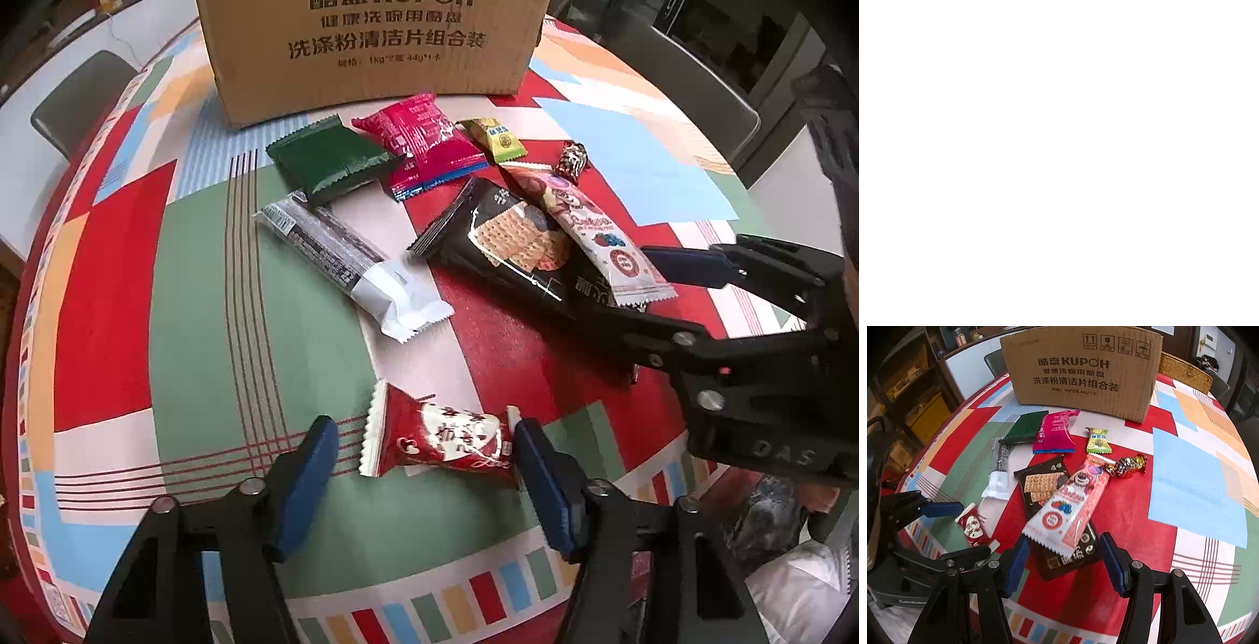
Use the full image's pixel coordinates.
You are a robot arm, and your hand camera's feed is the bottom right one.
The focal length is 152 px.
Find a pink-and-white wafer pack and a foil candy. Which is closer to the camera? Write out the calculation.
Pink-and-white wafer pack: at (1070, 507), depth ≈ 11.5 cm
Foil candy: at (1127, 467), depth ≈ 15.0 cm
Depths: 11.5 < 15.0
Closer to the camera: pink-and-white wafer pack
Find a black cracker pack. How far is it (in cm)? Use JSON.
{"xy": [1043, 485], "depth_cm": 15.0}
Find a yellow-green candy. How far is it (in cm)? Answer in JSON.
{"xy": [1098, 441], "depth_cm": 17.7}
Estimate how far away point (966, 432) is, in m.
0.247
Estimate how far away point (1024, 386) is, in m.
0.208
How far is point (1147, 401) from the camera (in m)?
0.156
